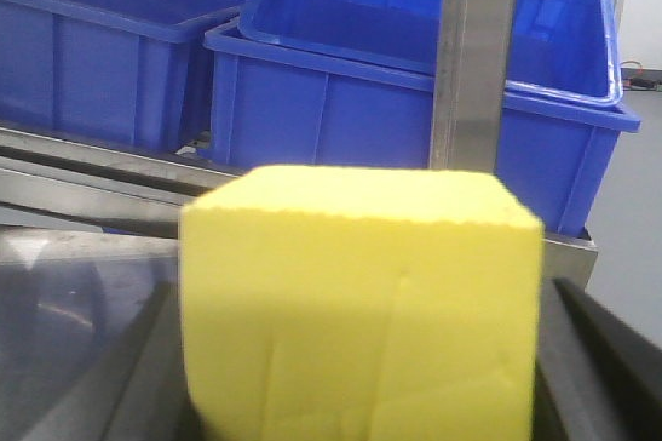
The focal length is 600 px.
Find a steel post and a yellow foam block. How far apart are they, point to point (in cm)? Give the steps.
Steel post: at (477, 34), depth ≈ 54.0 cm
Yellow foam block: at (362, 311), depth ≈ 7.9 cm
Offset across the image ≈ 16.8 cm
Depth offset = 54.0 - 7.9 = 46.1 cm
Distance = √(offset across the image² + depth offset²) = √(16.8² + 46.1²) = 49.1 cm
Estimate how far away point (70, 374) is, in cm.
43.7
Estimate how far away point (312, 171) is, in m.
0.102
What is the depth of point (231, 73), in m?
0.656
